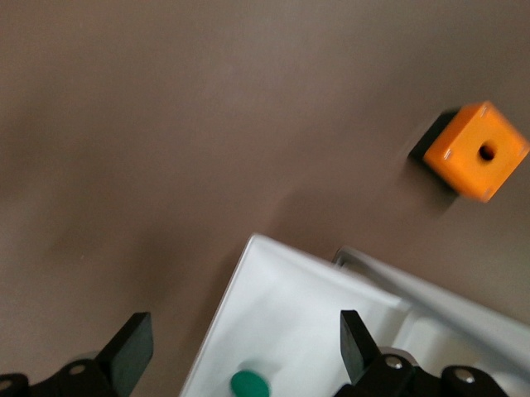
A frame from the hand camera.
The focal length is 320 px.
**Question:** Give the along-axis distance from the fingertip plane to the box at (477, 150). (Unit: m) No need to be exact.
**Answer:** 0.18

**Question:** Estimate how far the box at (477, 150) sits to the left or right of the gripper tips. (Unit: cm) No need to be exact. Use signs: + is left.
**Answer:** -23

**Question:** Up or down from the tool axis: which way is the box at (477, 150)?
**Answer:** up

